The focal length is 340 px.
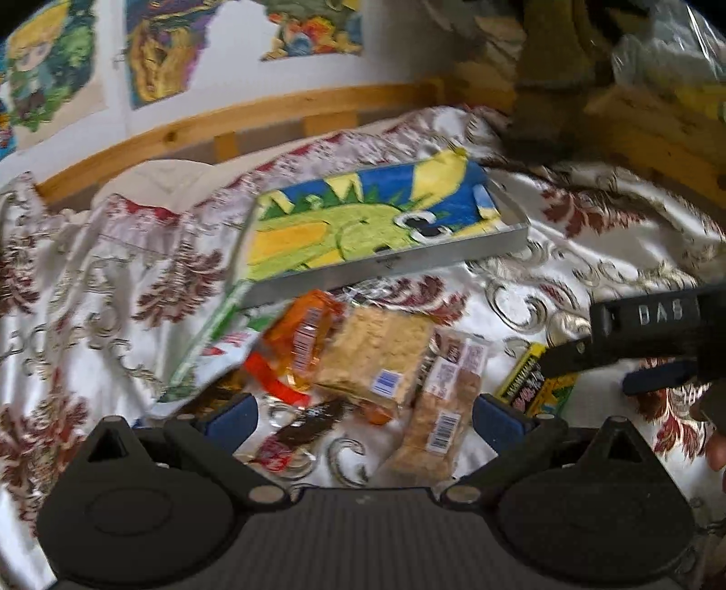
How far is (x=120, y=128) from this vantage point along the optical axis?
48.0cm

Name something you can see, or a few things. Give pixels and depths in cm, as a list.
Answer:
- box (385, 267): 34.9 cm

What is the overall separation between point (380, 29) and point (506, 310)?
2.368 feet

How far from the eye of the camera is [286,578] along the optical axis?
0.124 ft

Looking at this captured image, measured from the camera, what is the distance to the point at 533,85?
0.34m

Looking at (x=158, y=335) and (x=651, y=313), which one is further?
(x=158, y=335)

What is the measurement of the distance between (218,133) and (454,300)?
55.9 centimetres

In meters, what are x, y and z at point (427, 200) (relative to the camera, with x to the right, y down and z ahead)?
(0.091, -0.169, 0.475)

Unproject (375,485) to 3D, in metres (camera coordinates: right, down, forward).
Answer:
(0.006, 0.113, 0.202)

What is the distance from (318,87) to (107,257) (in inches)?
21.94

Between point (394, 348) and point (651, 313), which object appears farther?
point (394, 348)

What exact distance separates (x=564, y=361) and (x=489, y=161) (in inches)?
16.68

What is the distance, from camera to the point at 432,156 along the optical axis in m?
0.53

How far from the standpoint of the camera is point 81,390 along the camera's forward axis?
0.22m

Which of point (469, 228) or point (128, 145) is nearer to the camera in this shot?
point (469, 228)

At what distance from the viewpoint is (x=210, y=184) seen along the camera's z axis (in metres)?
0.53

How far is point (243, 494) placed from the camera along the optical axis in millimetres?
59

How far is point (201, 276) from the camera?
0.40 m
